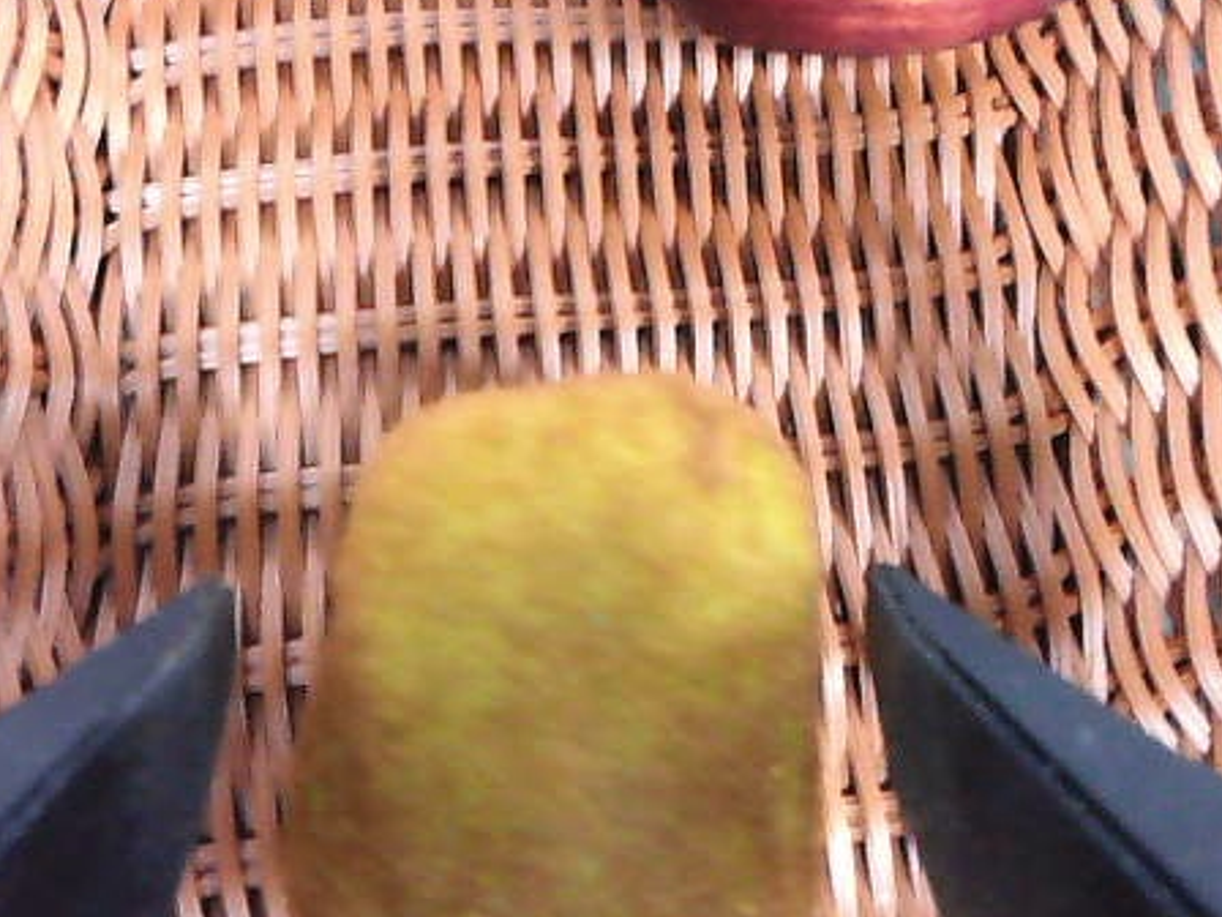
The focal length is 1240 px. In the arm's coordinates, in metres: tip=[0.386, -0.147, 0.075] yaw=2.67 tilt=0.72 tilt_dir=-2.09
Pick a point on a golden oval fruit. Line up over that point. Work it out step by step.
Golden oval fruit: pixel (565, 680)
Where the gripper would land: (565, 608)
Error right in the image ≈ 0.000 m
Error up in the image ≈ -0.008 m
Image right, in the arm's axes = (cos(yaw), sin(yaw)) = (cos(2.67), sin(2.67)) = (-0.891, 0.454)
Image up, in the arm's axes = (-sin(yaw), cos(yaw)) = (-0.454, -0.891)
Move = error right * image right + error up * image up = 0.000 * (-0.891, 0.454) + (-0.008) * (-0.454, -0.891) = (0.004, 0.007) m
New position = tip + move = (0.386, -0.147) + (0.004, 0.007) = (0.390, -0.140) m
Distance to move = sqrt(0.004^2 + 0.007^2) = 0.008 m
Lined up to begin with (within 0.02 m)? 0.008 < 0.02, so yes
